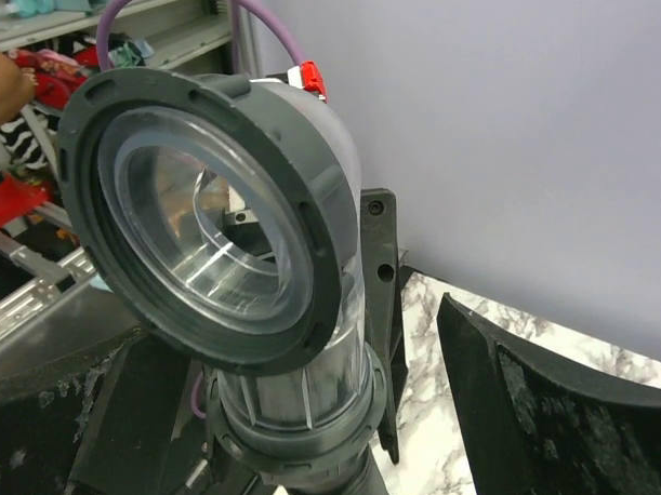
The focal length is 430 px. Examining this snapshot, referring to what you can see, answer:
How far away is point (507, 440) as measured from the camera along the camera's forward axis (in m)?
0.09

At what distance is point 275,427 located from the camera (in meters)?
0.14

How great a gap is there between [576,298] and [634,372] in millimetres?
129

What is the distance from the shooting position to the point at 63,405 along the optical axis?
0.07m

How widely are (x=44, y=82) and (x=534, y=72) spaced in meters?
1.95

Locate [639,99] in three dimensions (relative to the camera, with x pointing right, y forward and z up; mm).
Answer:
(350, 474, 167)

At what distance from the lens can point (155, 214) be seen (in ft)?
0.33

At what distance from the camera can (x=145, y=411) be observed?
4.20 inches

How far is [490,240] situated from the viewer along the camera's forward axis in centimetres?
69.0

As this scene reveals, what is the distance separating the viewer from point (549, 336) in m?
0.67

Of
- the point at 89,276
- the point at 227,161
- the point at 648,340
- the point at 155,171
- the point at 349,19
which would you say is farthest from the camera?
the point at 89,276

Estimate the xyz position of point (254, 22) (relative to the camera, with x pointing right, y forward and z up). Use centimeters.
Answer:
(-12.0, 67.4, 35.7)

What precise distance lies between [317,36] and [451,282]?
1.572 ft

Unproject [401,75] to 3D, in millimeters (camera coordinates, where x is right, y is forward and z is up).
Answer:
(102, 604, 245)

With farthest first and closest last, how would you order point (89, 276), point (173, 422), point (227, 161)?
point (89, 276) > point (173, 422) > point (227, 161)

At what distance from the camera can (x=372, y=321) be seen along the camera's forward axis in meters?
0.19

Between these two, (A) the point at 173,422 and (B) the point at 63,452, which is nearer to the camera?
(B) the point at 63,452

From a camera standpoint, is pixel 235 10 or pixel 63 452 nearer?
pixel 63 452

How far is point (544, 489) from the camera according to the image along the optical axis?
0.07 m

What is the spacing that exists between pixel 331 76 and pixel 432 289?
15.56 inches

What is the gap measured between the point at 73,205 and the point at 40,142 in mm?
2174

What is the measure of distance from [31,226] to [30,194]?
8.3 centimetres

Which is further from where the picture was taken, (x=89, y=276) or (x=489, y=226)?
(x=89, y=276)
